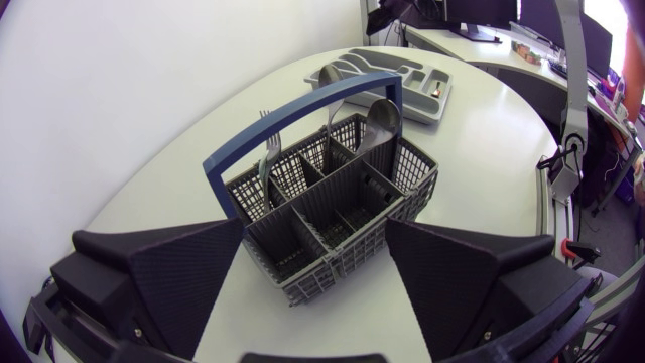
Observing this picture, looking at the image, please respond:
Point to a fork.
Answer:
(269, 151)

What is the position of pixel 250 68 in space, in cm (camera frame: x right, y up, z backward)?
(-23.4, 36.1, -78.0)

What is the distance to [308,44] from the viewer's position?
0.93 m

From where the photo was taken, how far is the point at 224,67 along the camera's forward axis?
714mm

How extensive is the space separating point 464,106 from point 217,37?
81.4cm

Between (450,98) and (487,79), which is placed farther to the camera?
(487,79)

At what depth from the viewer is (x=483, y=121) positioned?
1.570 ft

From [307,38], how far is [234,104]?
1.582 ft

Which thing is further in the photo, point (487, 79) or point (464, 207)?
point (487, 79)

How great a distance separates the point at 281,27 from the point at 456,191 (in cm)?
83.7

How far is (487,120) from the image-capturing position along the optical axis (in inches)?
18.85

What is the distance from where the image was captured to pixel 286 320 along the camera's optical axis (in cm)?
24.2

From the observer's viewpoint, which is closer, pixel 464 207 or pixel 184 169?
pixel 464 207

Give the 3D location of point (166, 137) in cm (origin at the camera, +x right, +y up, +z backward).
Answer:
(-48.9, 9.0, -64.9)

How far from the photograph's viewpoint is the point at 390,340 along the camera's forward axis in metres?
0.20

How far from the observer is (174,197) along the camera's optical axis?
48.5 centimetres

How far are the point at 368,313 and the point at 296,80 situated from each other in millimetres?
711

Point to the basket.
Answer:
(333,264)

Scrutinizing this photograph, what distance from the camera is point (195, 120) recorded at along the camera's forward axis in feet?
2.33
